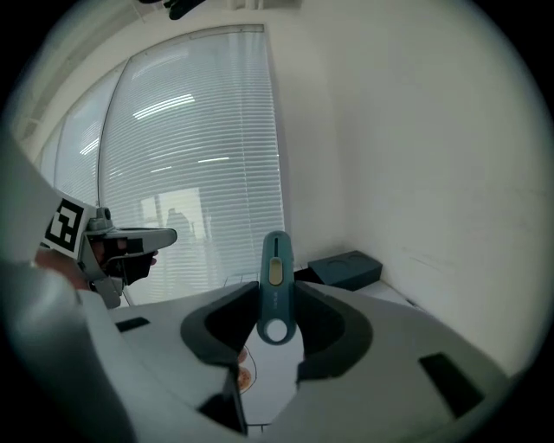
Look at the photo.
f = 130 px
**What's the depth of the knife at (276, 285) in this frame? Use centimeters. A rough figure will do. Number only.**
10

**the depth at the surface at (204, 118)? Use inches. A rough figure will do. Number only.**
18

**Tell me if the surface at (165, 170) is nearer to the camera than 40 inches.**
yep

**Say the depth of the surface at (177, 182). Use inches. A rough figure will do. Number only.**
19

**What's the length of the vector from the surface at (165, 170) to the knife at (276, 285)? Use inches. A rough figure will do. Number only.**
27

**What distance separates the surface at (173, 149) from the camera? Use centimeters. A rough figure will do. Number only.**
45

